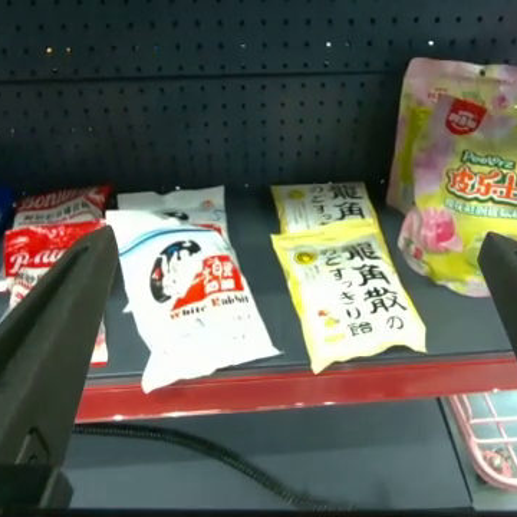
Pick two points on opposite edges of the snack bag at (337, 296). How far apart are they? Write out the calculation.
Real span: about 11.7 cm
Endpoints: (297, 309), (397, 278)
Span in the image = sqrt((397 - 297)^2 + (309 - 278)^2) = 105 px
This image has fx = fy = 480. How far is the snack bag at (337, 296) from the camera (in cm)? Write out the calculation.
Depth = focal length * real span / span in the image = 480 * 11.7 / 105 = 53.5 cm
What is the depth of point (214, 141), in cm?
59.4
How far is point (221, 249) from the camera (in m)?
0.497
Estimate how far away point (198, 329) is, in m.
0.454
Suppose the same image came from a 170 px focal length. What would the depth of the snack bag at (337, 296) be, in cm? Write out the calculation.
Depth = focal length * real span / span in the image = 170 * 11.7 / 105 = 18.9 cm
